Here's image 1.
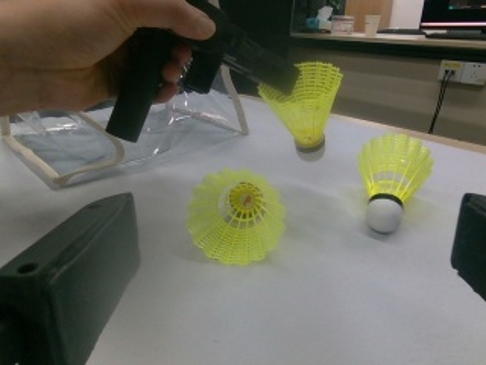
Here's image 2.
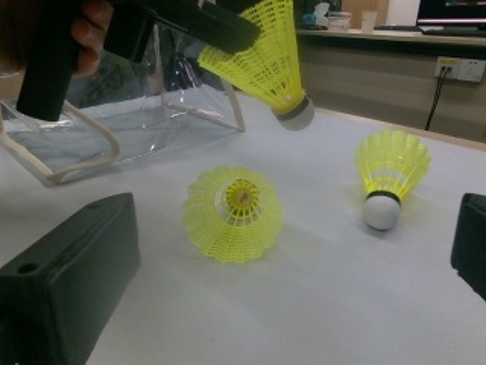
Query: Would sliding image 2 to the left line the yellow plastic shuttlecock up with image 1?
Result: yes
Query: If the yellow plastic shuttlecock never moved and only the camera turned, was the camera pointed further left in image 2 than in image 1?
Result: yes
